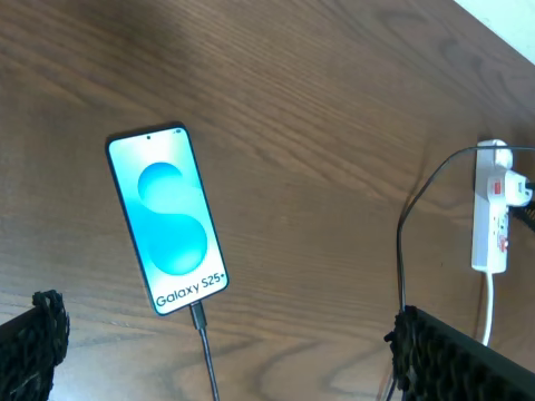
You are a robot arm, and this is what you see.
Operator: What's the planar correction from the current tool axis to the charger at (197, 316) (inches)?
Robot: Move 1.1 inches left and 6.6 inches down.
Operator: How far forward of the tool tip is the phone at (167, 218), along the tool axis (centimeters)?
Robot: About 20.5 centimeters, forward only.
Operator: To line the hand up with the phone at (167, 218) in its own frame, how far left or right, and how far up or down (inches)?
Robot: Move 2.1 inches left and 3.2 inches down.
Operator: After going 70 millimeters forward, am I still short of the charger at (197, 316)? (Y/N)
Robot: Y
